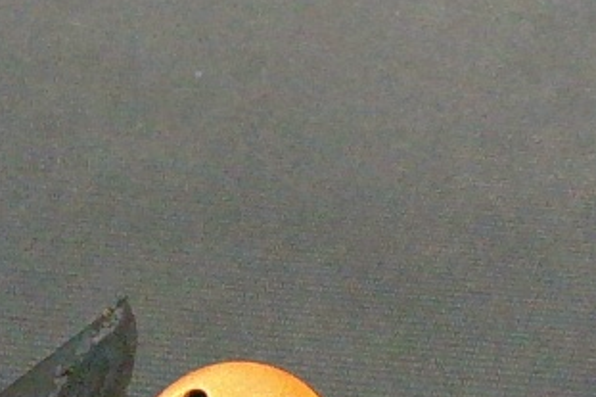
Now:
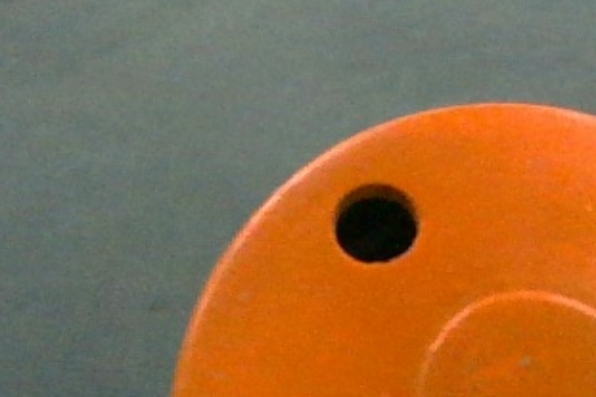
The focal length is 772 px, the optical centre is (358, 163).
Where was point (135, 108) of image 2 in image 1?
[194, 42]
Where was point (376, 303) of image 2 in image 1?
moved
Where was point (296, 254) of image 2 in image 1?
moved
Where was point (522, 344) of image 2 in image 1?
moved
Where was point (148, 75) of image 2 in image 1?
out of view
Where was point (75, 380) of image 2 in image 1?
out of view
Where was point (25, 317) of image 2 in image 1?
out of view
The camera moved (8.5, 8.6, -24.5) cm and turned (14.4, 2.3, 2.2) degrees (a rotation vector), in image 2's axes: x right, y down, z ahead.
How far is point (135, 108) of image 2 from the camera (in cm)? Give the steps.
In image 1: (194, 42)
Lens distortion: small
With the camera's turn undone = (194, 42) rotated by (-14.4, -2.3, -2.2) degrees = (162, 244)
Disparity in y = 244 - 108 = 136 px
Pixels from centre = 244 - 163 = 81 px
Depth = (focal length * move down - pixels from centre * move ahead) / disparity = (772 * 8.6 - 81 * (-24.5)) / 136 = (6639.2 - (-1984.5)) / 136 = 8623.7 / 136 = 63.4 cm
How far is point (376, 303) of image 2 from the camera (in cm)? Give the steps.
In image 1: it moved, so can't triangulate
Depth by eye: about 7.3 cm
